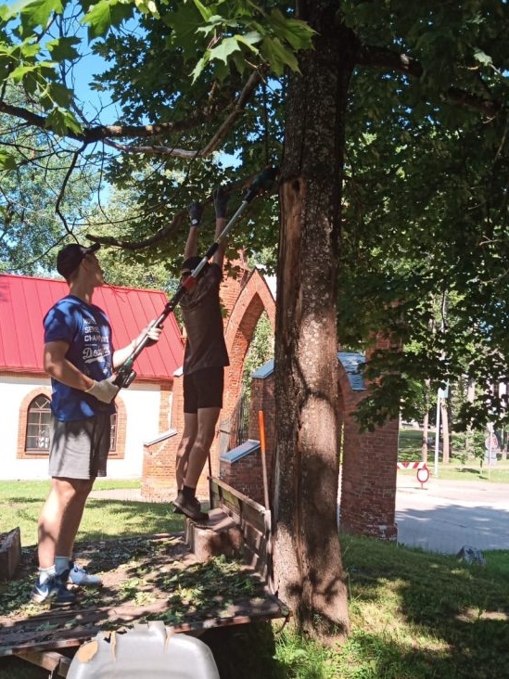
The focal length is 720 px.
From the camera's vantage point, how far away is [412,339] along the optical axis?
319 inches

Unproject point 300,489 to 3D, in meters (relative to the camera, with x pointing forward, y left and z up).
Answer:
(5.59, -0.36, -1.17)

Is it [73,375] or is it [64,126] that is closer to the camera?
[64,126]

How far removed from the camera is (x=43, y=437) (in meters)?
24.7

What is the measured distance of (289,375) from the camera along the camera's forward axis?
226 inches

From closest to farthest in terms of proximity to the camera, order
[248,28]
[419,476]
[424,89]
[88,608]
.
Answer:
[248,28] < [88,608] < [424,89] < [419,476]

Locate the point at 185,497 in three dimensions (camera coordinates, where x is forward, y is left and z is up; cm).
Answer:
(582, 56, -129)

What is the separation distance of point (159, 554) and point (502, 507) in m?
19.2

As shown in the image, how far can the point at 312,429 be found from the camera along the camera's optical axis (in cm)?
562

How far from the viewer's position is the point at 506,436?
148 ft

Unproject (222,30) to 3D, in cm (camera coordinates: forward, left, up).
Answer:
(371, 16, 155)

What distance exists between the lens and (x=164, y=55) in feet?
27.1

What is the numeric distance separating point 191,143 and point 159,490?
1383cm

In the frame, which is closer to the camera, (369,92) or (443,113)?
(443,113)

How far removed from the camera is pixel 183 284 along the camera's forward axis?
5696mm

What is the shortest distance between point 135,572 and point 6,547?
100 centimetres

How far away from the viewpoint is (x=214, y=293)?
19.6 ft

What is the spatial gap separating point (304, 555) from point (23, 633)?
223cm

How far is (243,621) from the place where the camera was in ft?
13.9

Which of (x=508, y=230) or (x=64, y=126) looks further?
(x=508, y=230)

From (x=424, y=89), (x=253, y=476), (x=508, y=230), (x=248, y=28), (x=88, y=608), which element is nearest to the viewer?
(x=248, y=28)

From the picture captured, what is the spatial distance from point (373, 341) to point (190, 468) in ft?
11.4

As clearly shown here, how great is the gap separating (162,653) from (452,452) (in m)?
42.3
